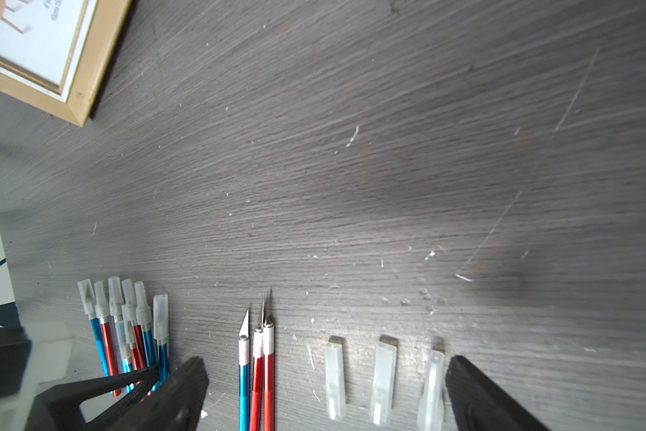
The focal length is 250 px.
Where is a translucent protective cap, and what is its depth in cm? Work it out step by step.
Location: (332, 348)
Opposite edges: (332, 342), (336, 420)
Apparent size = √((336 - 332)² + (420 - 342)²) = 78 px
Physical size ≈ 5.3 cm
Distance = focal length × physical size / apparent size = 250 × 5.3 / 78 = 17.0 cm
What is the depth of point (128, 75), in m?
0.236
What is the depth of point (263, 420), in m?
0.201
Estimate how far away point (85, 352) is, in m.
0.355
